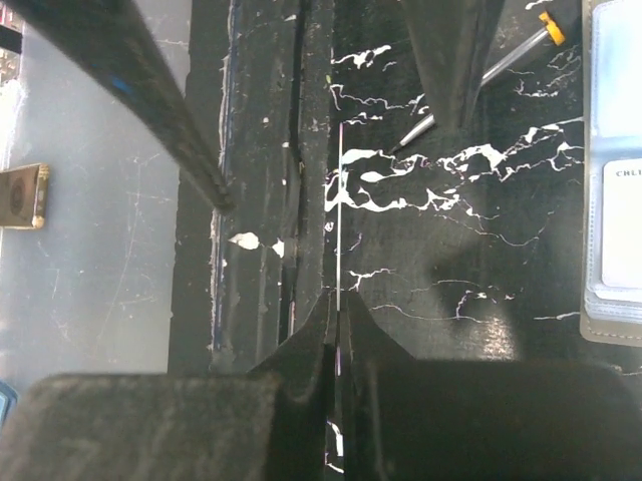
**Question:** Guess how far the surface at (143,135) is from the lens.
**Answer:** 421 mm

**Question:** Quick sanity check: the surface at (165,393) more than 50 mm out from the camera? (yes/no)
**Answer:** no

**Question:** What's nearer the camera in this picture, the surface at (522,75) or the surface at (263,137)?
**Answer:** the surface at (522,75)

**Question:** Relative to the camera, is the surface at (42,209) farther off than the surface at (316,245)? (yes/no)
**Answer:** yes

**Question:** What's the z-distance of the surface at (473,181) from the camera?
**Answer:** 227 mm

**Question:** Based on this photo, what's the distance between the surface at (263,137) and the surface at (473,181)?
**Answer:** 166 mm

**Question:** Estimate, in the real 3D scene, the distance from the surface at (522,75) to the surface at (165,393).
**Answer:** 236 mm

